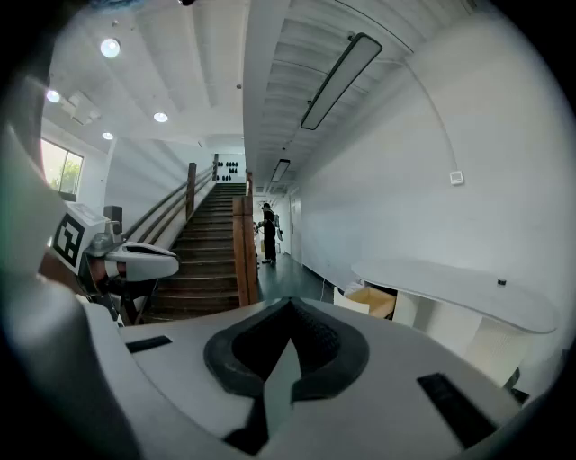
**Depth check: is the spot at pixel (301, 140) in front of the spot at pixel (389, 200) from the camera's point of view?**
Nope

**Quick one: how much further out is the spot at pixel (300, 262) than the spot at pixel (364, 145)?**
2.18 m

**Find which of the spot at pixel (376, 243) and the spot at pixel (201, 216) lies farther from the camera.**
The spot at pixel (201, 216)

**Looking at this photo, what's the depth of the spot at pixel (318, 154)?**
2.45 m

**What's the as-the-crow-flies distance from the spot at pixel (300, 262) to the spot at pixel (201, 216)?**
2.67 m

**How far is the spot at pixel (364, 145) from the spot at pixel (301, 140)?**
1.29 m

